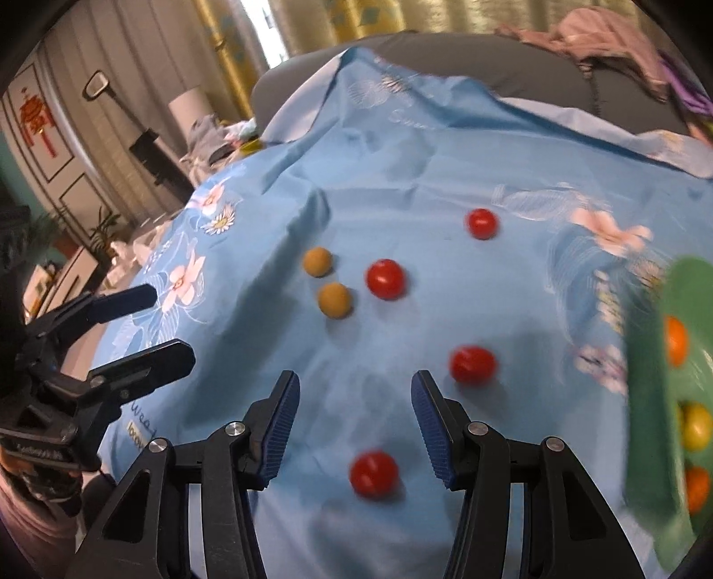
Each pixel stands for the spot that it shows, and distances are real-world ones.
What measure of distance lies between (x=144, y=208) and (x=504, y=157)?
220.5cm

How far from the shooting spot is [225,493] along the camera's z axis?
0.049 metres

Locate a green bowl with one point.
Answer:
[646,401]

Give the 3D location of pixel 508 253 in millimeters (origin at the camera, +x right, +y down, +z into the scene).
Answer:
(135, -46, 212)

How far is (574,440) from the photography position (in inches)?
4.06

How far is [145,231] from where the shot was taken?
1.545m

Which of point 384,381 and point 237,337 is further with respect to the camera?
point 237,337

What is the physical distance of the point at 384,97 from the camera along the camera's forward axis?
1.334 feet

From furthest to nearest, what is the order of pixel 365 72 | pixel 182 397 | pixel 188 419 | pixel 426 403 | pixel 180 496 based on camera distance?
pixel 365 72 → pixel 182 397 → pixel 188 419 → pixel 426 403 → pixel 180 496

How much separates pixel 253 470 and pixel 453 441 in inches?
2.30

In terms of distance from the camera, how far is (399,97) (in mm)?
401

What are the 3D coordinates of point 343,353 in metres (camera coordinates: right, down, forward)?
(-0.008, 0.035, 0.197)

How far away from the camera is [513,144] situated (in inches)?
12.73

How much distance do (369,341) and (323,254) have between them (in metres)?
0.090

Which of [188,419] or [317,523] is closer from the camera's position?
[317,523]

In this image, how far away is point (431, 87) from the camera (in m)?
0.341

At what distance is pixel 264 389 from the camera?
19.4cm

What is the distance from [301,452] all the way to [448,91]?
526 millimetres
